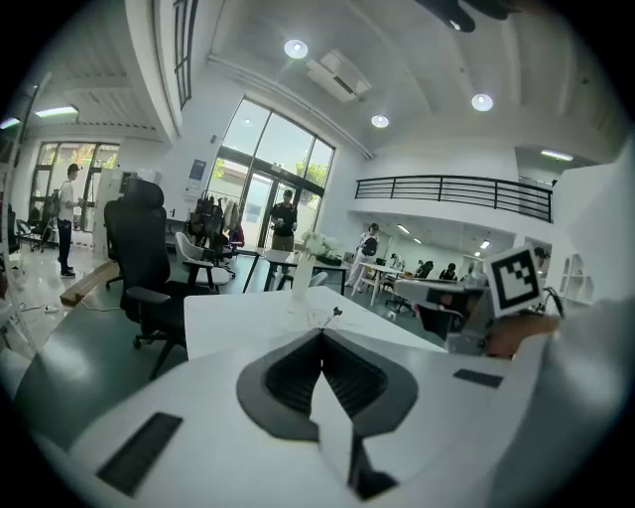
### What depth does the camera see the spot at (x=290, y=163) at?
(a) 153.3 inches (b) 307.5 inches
a

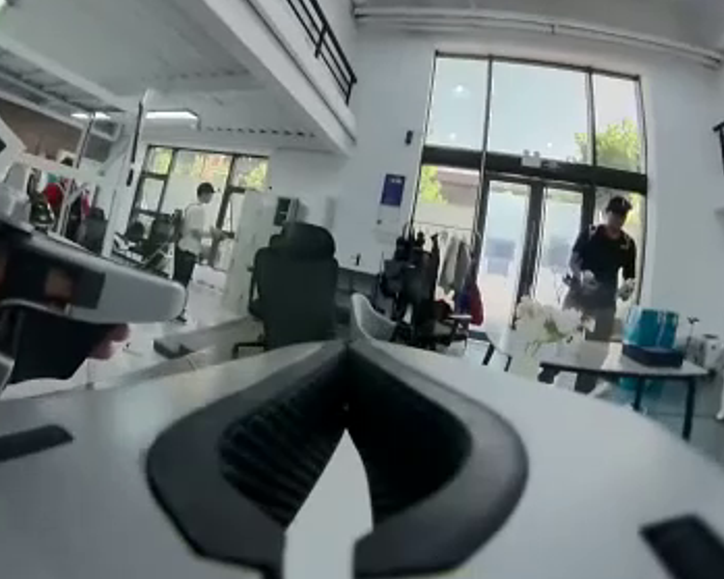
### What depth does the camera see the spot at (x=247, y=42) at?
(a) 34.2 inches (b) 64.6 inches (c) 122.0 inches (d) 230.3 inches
b

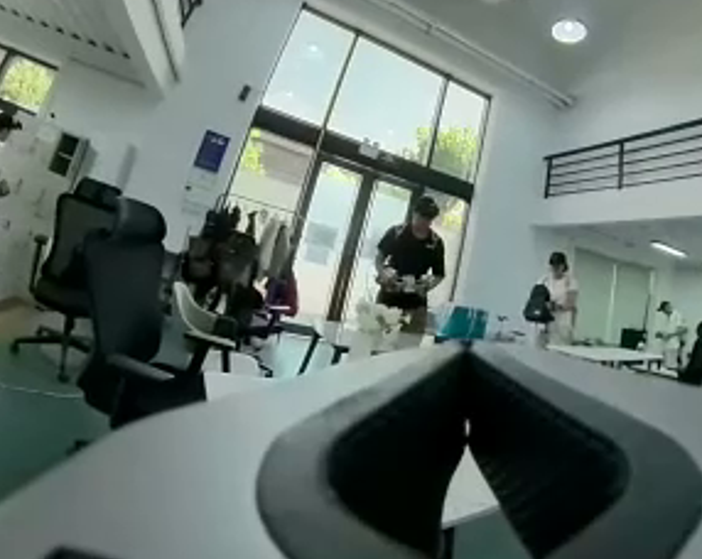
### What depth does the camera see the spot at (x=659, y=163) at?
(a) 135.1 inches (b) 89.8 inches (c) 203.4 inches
a

